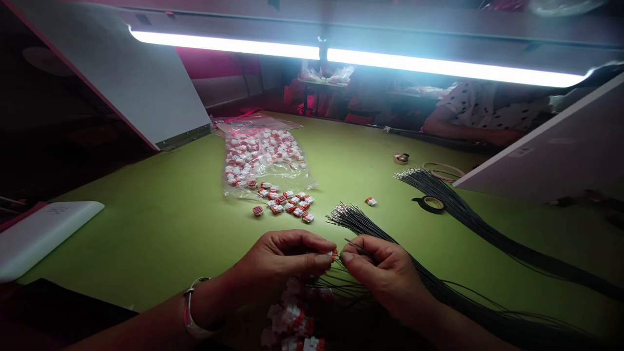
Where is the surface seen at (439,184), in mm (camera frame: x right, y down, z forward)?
(352, 27, 437)

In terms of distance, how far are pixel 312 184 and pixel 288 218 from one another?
0.12m

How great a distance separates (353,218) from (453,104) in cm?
85.6

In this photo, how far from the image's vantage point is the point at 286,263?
6.49 inches

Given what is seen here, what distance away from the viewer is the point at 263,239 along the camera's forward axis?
18.8cm

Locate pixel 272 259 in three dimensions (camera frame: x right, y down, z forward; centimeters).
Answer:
(-4.9, 11.8, 16.6)

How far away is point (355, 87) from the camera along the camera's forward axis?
157.7cm

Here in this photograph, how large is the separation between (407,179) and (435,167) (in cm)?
14.5

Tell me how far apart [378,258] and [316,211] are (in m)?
0.17

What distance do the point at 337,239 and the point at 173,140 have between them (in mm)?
616

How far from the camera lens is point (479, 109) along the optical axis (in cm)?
69.0

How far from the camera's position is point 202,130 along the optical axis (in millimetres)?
562

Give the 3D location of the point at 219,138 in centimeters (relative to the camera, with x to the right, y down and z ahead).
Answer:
(-34.5, -18.3, 53.7)

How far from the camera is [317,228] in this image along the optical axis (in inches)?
11.96

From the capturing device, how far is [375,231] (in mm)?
296

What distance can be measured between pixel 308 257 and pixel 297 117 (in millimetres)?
874

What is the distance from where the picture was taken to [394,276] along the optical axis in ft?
0.52

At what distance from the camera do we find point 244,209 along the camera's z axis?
1.030 ft
